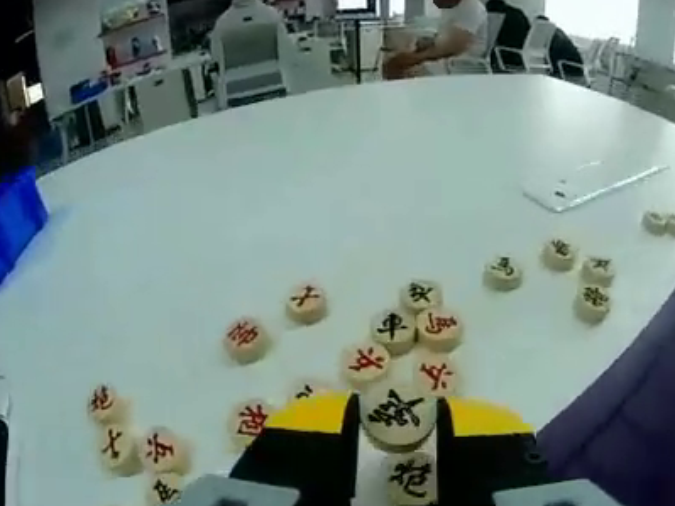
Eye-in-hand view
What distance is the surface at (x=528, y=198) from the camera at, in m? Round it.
0.31
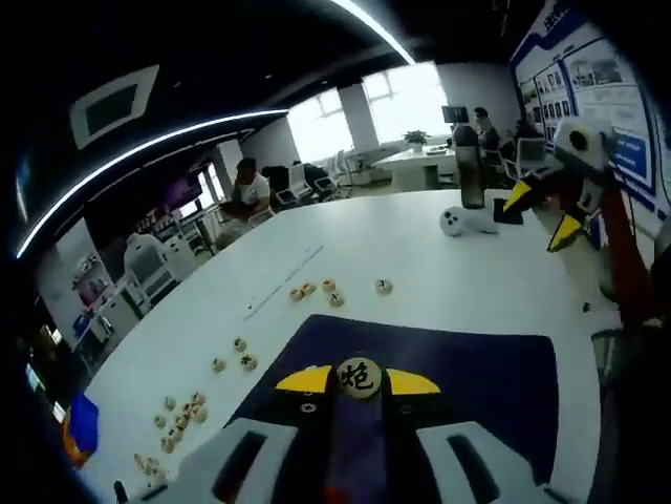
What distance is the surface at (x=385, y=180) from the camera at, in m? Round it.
4.53
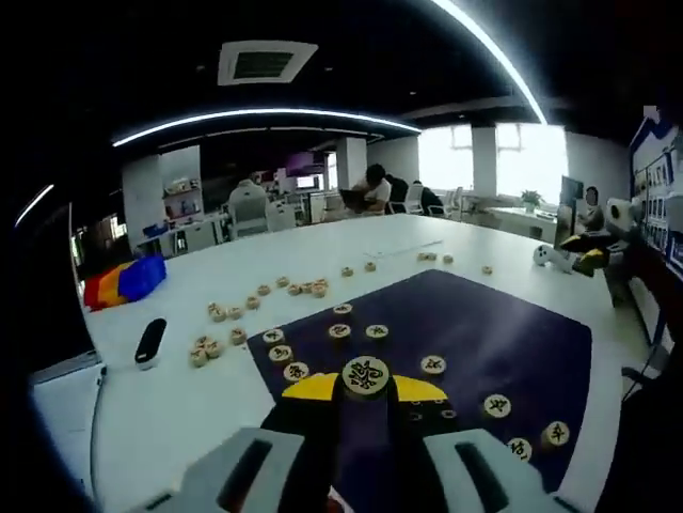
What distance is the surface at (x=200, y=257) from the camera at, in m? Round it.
0.68
